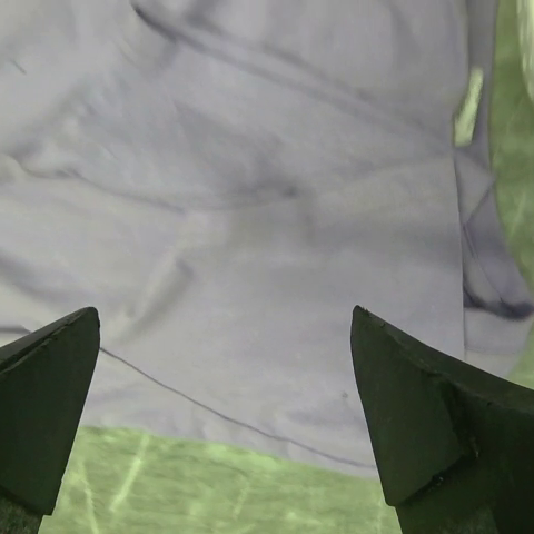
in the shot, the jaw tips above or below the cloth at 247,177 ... below
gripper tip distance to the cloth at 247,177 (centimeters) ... 10
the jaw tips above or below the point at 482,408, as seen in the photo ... above
